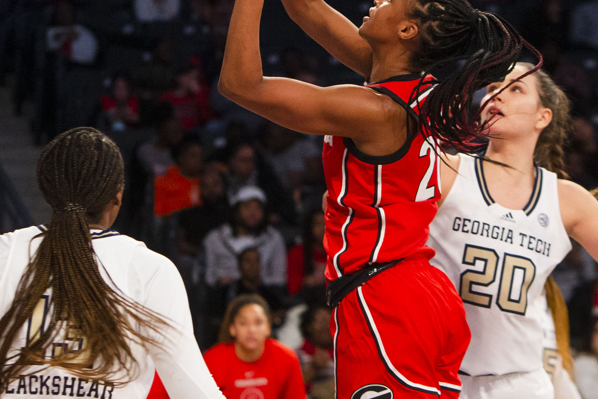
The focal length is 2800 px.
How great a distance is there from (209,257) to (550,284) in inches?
361

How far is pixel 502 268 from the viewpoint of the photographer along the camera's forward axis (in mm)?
8437

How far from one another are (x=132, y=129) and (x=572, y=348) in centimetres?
569

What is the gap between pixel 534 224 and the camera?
8.56m

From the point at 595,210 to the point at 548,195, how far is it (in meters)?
0.17

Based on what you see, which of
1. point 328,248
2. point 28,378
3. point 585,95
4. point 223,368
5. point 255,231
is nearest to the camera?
point 28,378

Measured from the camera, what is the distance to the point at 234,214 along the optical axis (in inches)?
749

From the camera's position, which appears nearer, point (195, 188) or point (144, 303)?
point (144, 303)

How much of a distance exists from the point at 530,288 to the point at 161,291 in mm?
2397

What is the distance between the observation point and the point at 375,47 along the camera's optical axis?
7701 mm

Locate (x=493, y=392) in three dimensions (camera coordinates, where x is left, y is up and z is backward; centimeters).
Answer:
(-59, -58, -846)

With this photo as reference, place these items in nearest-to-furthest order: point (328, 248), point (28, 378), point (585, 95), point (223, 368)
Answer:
point (28, 378) < point (328, 248) < point (223, 368) < point (585, 95)

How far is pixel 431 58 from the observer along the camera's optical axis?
24.9 feet

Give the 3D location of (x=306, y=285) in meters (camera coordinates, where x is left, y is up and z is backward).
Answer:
(-0.05, -0.54, -17.54)

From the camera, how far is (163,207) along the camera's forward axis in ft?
66.4

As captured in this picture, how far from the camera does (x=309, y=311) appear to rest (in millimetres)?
16496

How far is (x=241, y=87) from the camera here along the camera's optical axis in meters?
6.73

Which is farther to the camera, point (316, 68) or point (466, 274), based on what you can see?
point (316, 68)

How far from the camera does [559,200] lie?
8752mm

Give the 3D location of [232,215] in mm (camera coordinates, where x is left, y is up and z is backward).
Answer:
(450, -107, -19075)

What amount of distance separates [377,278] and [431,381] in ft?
1.00

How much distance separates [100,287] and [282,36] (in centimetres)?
1826

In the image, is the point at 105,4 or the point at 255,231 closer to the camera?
the point at 255,231
